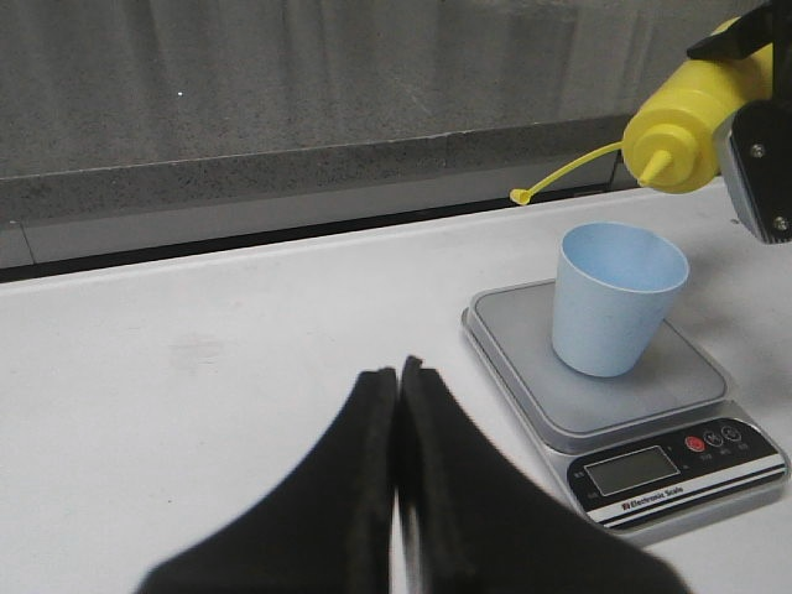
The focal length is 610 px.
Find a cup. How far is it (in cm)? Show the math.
Position in the image: (623, 275)
Edges: (565, 362), (642, 229)
Size in the image = √((642 − 565)² + (362 − 229)²) = 154 px
True size ≈ 10.2 cm
Distance = focal length × true size / size in the image = 610 × 10.2 / 154 = 40.4 cm
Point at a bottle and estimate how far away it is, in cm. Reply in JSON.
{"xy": [666, 142], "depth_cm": 36.8}
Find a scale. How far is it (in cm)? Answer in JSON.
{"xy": [652, 452], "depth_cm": 38.0}
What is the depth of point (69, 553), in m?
0.33
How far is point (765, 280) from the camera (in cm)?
56.2
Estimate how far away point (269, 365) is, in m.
0.46
